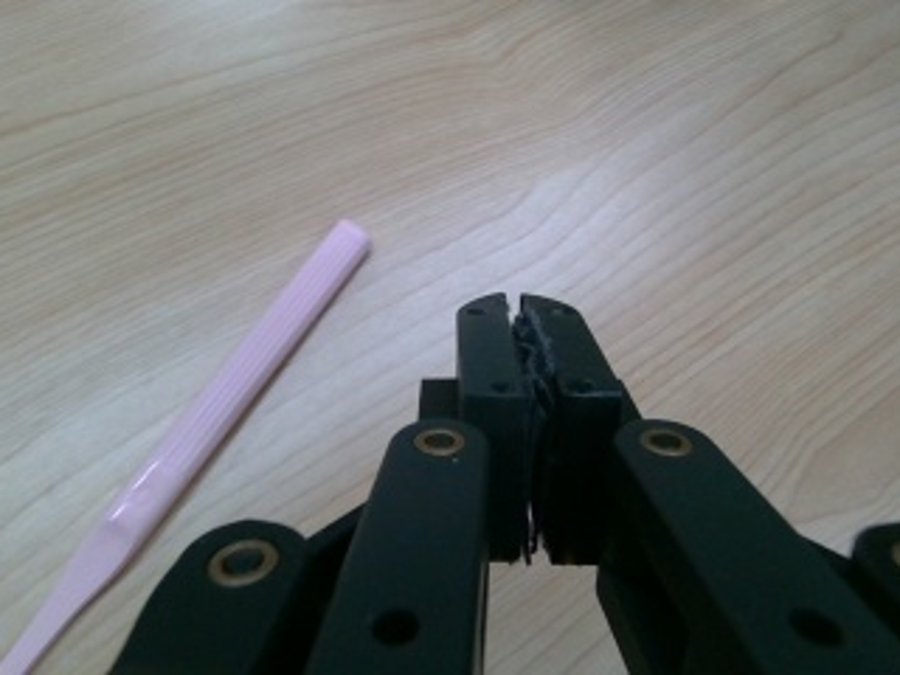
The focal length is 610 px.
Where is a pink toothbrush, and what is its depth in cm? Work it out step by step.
Position in the image: (144, 502)
Edge pixels: (163, 438), (198, 466)
Apparent size = sqrt((198 - 163)^2 + (466 - 438)^2) = 45 px
Real size ≈ 1.2 cm
Depth = focal length * real size / apparent size = 610 * 1.2 / 45 = 16.3 cm
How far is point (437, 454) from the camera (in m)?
0.07
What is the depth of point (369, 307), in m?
0.18
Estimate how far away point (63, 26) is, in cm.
19.1
